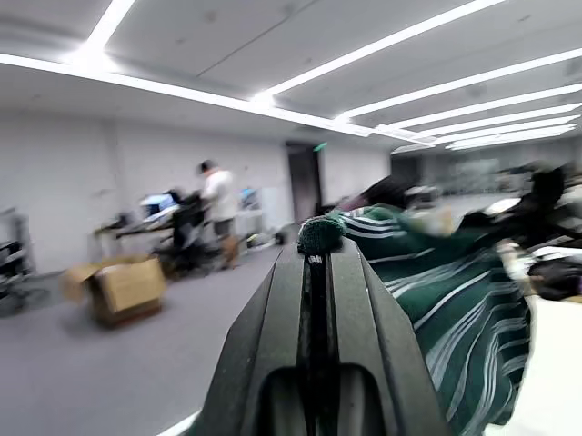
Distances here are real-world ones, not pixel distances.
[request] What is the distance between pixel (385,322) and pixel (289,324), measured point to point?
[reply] ~0.8 inches.
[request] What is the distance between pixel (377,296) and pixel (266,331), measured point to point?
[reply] ~1.1 inches.
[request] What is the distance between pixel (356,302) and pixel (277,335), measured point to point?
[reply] ~0.8 inches.
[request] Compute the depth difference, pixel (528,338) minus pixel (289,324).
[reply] ~6.2 inches.
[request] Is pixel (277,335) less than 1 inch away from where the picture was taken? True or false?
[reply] False.
